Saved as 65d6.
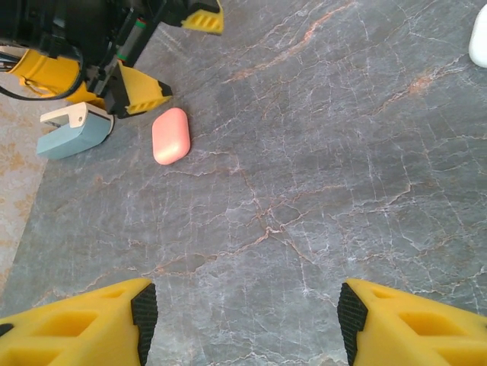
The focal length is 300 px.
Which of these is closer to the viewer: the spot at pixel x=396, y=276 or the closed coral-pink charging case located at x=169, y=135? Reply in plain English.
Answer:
Looks like the spot at pixel x=396, y=276.
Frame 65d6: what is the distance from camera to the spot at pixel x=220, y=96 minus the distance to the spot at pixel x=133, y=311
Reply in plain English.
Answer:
The spot at pixel x=220, y=96 is farther by 234 mm.
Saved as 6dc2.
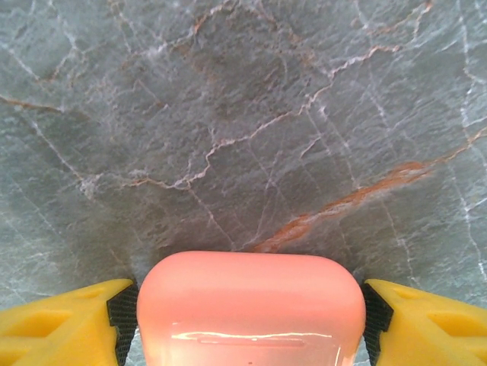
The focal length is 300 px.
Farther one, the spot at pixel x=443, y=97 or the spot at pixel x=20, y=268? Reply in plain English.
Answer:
It's the spot at pixel x=20, y=268.
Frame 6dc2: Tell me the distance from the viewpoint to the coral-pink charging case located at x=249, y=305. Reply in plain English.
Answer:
Maybe 72 mm.
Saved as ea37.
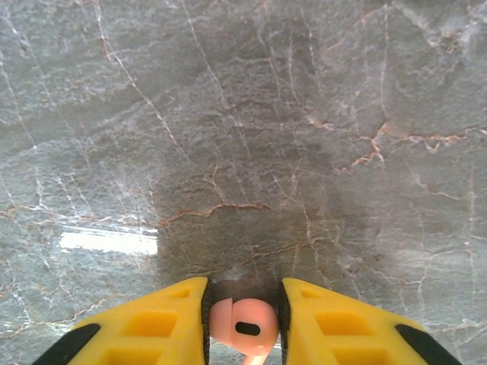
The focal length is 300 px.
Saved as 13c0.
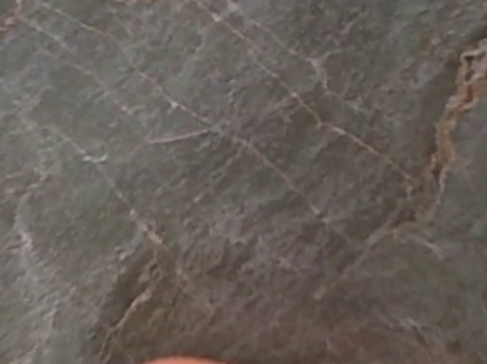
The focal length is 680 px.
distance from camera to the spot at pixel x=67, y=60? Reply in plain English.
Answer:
It's roughly 95 mm from the lens.
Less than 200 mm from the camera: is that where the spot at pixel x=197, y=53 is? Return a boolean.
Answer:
true
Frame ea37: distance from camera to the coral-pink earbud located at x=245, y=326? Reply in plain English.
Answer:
Around 90 mm.
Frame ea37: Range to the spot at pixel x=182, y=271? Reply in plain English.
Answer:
Its depth is about 91 mm.
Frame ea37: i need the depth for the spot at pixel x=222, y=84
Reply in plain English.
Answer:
72 mm or so.
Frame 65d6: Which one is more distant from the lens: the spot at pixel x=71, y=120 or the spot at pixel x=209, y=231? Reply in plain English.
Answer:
The spot at pixel x=71, y=120 is further.
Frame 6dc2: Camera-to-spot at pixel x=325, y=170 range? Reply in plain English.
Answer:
Depth: 76 mm.
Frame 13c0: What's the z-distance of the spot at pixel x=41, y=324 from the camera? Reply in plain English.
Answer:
Roughly 105 mm.
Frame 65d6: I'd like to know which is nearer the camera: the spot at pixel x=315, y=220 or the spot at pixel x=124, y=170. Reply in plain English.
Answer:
Going with the spot at pixel x=315, y=220.
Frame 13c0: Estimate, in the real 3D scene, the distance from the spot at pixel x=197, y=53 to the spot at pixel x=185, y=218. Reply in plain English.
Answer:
It's about 23 mm.
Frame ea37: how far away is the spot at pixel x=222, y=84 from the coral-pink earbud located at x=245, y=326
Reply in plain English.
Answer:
About 70 mm.
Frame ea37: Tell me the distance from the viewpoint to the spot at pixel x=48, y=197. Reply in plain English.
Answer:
Maybe 83 mm.
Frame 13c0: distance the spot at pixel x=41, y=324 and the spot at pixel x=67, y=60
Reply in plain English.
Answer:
Roughly 41 mm.
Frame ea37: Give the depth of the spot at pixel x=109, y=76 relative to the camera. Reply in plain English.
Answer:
Somewhere near 72 mm.
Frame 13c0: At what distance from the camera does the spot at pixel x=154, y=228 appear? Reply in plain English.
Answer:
Roughly 98 mm.
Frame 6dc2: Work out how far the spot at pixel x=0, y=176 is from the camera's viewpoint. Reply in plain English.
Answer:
The depth is 78 mm.
